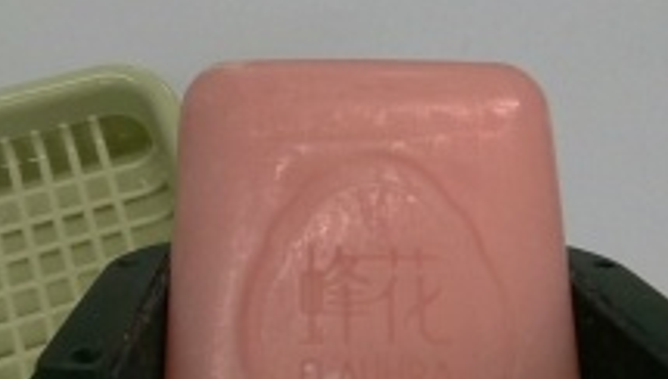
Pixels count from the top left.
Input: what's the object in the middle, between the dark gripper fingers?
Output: a bar of soap
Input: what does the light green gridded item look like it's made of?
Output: It looks like it's made of plastic.
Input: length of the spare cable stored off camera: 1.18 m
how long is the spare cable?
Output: The spare cable is 1.18 m long.
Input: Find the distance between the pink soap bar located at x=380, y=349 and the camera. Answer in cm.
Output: 7.8 centimetres
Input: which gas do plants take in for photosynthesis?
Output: Plants take in carbon dioxide for photosynthesis.
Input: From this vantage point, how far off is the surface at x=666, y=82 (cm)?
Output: 26.7 centimetres
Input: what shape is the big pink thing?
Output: It's a rectangular block with rounded corners.
